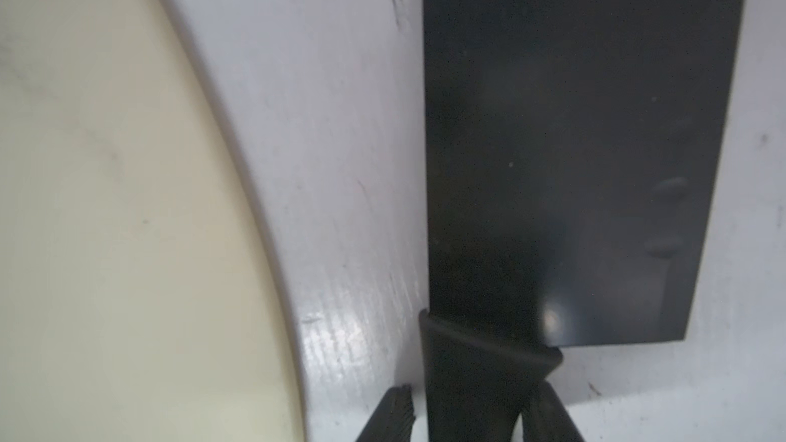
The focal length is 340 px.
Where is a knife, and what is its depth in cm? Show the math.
Position in the image: (578, 123)
Endpoints: (427, 187), (712, 188)
Size in the image = sqrt((712 - 427)^2 + (188 - 187)^2) = 285 px
Actual size ≈ 6.4 cm
Distance from the camera = focal length * actual size / size in the image = 340 * 6.4 / 285 = 7.6 cm
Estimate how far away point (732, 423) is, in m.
0.10
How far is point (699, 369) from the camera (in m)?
0.09
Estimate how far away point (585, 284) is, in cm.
7.9
